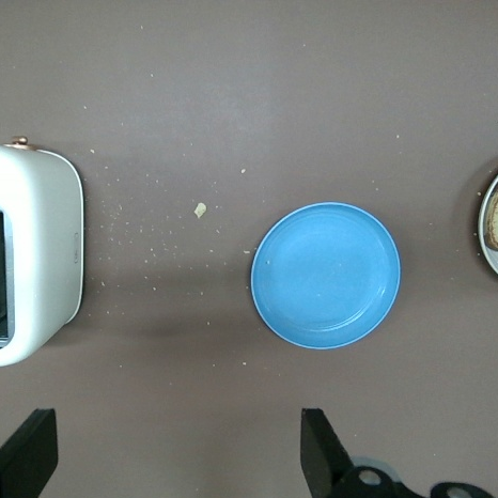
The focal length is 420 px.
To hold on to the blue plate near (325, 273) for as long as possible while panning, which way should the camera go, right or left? right
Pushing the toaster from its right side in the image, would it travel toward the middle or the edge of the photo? the edge
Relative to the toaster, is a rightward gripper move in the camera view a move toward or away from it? away from
